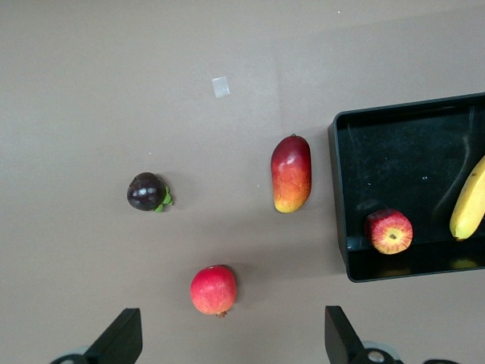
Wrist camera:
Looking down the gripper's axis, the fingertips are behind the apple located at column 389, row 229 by 30 cm.
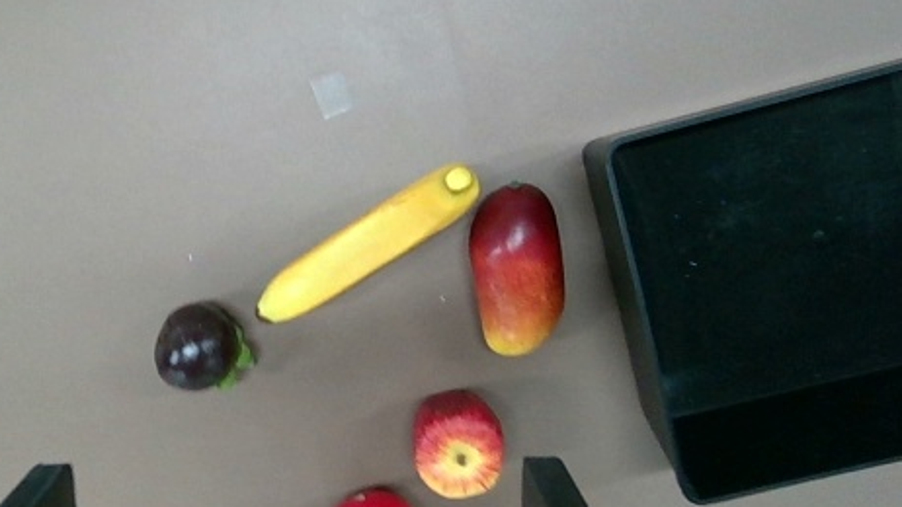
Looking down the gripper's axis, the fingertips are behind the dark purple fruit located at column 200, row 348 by 36 cm.
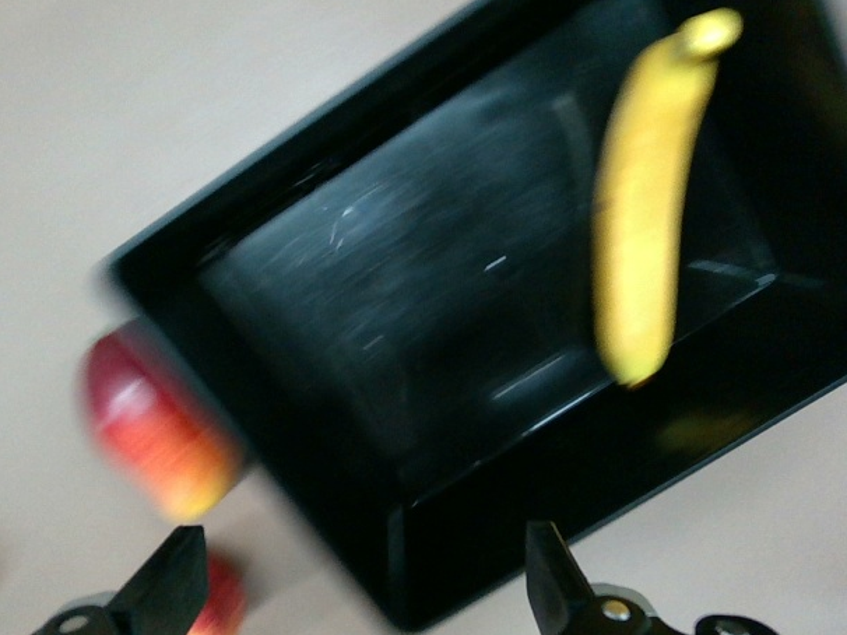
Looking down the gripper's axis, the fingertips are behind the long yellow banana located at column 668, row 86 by 12 cm.
